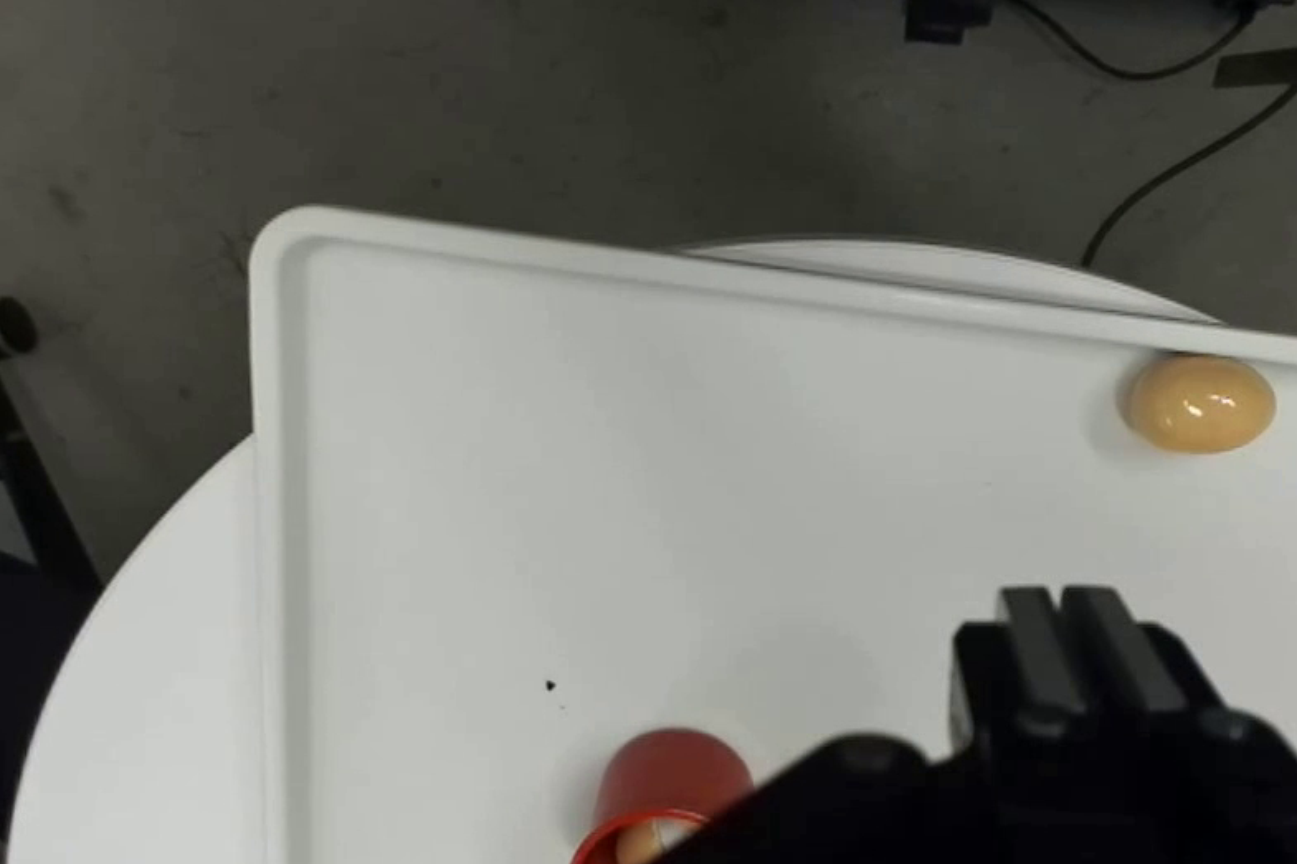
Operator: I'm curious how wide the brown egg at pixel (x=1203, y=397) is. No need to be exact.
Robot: 4 centimetres.
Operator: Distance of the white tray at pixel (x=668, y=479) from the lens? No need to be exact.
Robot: 59 centimetres.
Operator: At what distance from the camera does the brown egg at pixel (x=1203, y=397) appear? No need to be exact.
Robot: 54 centimetres.
